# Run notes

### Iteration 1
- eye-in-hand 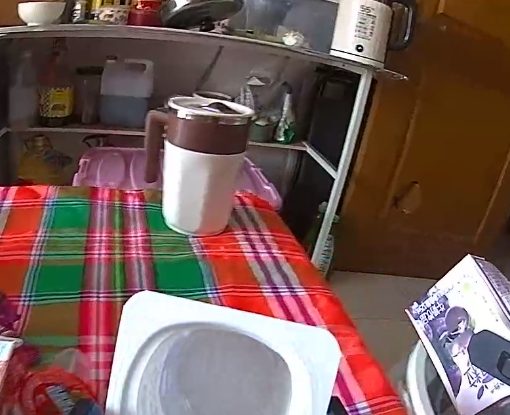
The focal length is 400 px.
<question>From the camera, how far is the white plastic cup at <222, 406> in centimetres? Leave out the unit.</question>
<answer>11.3</answer>

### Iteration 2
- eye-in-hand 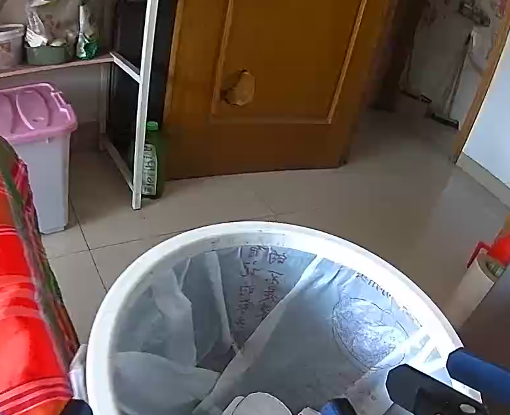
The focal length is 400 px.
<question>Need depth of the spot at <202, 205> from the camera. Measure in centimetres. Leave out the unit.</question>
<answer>121.8</answer>
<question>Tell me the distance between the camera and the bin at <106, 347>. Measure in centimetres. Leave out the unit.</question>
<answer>18.2</answer>
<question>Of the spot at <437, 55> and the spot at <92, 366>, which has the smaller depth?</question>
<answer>spot at <92, 366></answer>
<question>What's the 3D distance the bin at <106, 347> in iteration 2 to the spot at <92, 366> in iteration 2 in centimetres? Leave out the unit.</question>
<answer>1.3</answer>

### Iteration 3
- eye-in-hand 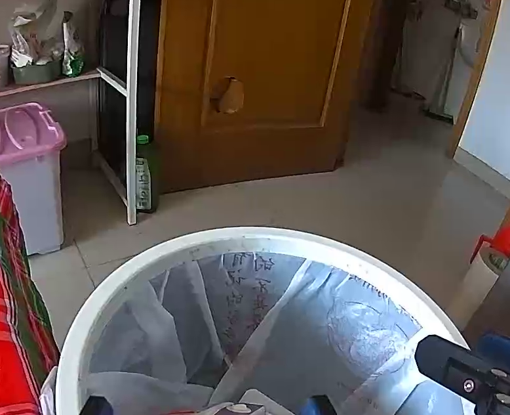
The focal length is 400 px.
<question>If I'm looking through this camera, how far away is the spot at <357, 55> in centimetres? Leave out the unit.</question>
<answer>138.6</answer>

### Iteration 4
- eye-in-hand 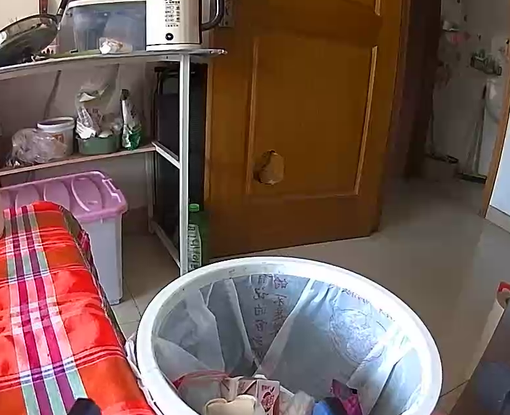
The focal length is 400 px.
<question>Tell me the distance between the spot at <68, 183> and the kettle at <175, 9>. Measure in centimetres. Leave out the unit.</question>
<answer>61.4</answer>
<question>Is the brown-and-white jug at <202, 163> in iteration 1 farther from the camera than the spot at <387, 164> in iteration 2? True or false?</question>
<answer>False</answer>
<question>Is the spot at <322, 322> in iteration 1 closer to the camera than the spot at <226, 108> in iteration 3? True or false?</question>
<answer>True</answer>
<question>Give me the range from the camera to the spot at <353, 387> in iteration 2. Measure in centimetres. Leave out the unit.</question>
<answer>29.6</answer>
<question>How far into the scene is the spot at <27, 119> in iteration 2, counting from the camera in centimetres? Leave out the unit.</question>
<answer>81.2</answer>
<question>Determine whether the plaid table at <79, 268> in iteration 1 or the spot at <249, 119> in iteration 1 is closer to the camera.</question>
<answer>plaid table at <79, 268> in iteration 1</answer>
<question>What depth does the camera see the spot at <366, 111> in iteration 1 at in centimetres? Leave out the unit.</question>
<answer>121.4</answer>
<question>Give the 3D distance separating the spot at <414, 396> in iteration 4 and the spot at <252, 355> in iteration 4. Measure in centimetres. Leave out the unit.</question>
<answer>20.0</answer>
